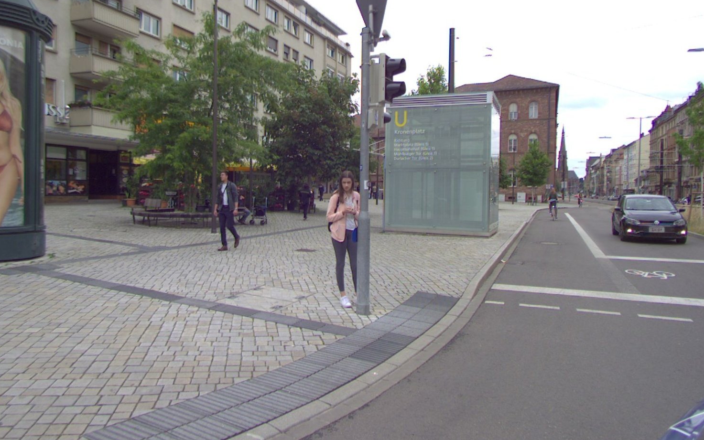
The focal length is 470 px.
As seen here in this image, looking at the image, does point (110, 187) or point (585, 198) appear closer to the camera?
point (110, 187)

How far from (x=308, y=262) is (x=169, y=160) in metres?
7.44

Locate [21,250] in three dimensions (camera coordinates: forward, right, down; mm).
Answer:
(7982, -5912, 544)

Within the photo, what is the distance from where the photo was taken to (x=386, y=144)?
52.8 ft

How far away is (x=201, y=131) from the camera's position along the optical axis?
45.9ft

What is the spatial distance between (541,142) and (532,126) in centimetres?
255

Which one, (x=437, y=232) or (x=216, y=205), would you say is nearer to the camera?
(x=216, y=205)

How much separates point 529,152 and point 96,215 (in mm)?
53263

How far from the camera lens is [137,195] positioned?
23.8 metres

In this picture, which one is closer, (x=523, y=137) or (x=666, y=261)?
(x=666, y=261)

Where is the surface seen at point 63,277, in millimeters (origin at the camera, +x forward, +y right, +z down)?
(6911, -4410, 855)

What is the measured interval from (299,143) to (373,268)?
15775 millimetres

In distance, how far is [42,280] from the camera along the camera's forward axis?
6.62 metres

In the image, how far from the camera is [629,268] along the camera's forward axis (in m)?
10.0

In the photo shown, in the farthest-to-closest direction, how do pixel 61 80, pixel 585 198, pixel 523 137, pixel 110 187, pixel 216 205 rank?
pixel 523 137
pixel 585 198
pixel 110 187
pixel 61 80
pixel 216 205

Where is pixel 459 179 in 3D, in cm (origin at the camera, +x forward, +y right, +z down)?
(1530, 333, -122)

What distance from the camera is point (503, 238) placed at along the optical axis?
14956mm

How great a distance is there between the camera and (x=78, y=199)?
81.8 feet

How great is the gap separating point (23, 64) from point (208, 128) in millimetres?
6573

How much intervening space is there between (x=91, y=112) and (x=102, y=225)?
40.3 feet

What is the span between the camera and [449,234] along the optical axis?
15.5 m

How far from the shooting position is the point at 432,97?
15.5m

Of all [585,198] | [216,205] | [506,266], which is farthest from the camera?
[585,198]
